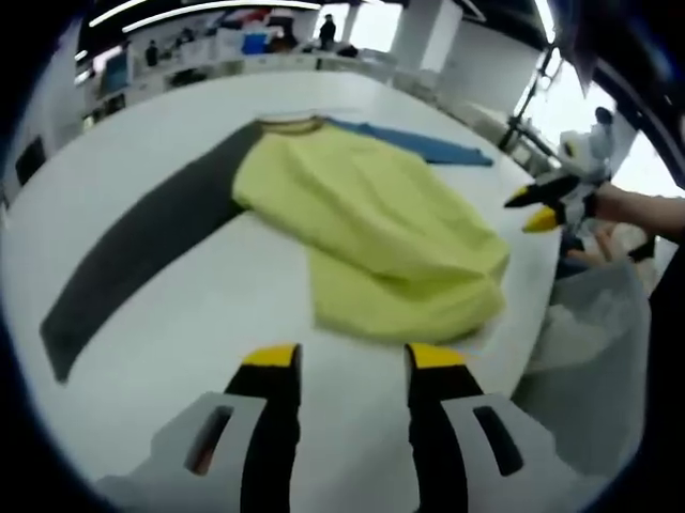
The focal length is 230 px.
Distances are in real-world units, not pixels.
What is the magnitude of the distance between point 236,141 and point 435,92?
135.70 inches

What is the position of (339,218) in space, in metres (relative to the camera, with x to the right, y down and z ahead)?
(-0.011, -0.029, 0.206)

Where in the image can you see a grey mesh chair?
(599, 342)

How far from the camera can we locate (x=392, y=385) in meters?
0.143

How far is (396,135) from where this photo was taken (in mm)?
419

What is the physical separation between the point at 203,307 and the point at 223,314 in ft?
0.059

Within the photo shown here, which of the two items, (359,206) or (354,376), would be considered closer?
(354,376)

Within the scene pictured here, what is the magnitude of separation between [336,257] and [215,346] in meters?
0.124

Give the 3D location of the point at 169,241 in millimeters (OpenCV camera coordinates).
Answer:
(-171, -9, 164)

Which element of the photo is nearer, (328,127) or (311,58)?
(328,127)

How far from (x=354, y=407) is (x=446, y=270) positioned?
128 mm

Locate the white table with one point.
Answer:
(214, 310)

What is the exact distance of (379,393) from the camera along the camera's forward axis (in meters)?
0.137

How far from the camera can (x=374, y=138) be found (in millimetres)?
379

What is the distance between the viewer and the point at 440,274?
0.586 ft

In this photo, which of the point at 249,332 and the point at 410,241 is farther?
the point at 410,241

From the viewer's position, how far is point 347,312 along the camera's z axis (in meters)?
0.165

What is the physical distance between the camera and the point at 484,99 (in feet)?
10.526

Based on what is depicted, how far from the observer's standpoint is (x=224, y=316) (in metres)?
0.144
